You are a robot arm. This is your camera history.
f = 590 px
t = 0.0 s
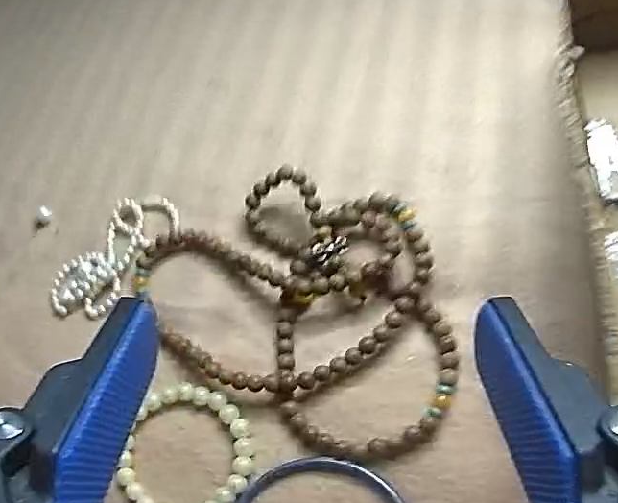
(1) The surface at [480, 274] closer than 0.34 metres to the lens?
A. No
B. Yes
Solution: B. Yes
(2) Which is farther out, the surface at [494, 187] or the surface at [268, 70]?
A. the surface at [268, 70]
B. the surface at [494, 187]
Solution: A. the surface at [268, 70]
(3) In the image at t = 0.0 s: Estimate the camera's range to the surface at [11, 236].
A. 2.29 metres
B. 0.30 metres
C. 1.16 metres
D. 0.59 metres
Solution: B. 0.30 metres
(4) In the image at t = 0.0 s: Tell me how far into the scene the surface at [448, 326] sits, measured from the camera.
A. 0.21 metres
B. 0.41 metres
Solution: A. 0.21 metres
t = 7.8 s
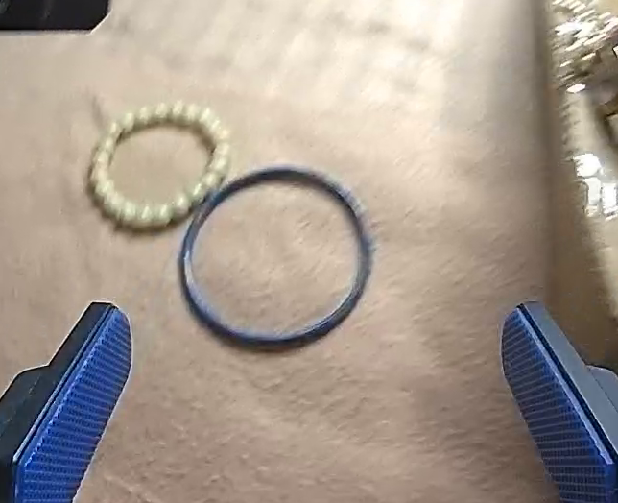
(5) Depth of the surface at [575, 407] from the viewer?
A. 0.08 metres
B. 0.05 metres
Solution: A. 0.08 metres
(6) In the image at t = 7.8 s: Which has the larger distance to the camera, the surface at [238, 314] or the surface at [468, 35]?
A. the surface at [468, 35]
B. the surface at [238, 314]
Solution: A. the surface at [468, 35]
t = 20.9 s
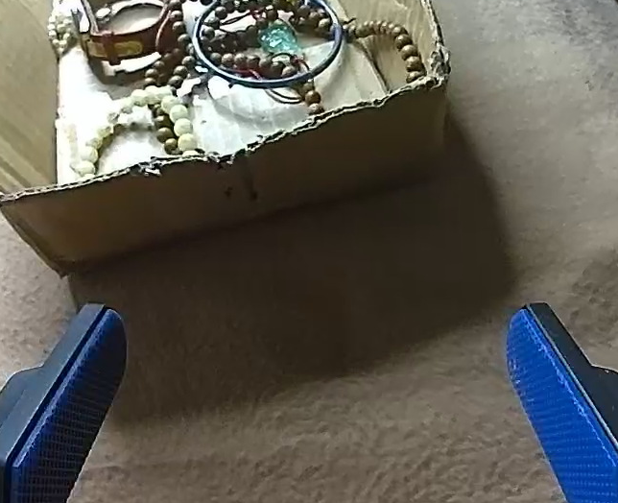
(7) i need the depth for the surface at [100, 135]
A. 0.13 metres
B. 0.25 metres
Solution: B. 0.25 metres
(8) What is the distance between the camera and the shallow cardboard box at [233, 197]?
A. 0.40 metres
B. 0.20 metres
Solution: B. 0.20 metres
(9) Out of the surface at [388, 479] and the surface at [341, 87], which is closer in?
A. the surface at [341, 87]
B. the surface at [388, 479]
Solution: B. the surface at [388, 479]
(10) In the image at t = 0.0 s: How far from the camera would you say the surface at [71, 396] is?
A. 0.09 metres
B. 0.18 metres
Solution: A. 0.09 metres
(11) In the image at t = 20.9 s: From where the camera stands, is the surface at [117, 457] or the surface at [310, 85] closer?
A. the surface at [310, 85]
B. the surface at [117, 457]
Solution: B. the surface at [117, 457]
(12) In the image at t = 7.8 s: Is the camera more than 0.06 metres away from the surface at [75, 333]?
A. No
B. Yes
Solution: B. Yes
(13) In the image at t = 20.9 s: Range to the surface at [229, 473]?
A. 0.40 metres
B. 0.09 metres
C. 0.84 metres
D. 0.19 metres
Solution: D. 0.19 metres
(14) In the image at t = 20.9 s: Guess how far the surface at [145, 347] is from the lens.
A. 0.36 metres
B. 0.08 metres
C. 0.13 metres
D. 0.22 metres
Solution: D. 0.22 metres
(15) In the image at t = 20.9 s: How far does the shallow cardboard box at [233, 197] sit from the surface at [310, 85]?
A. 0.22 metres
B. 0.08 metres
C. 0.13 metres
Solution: B. 0.08 metres
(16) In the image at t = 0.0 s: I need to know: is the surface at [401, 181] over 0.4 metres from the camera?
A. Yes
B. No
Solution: B. No
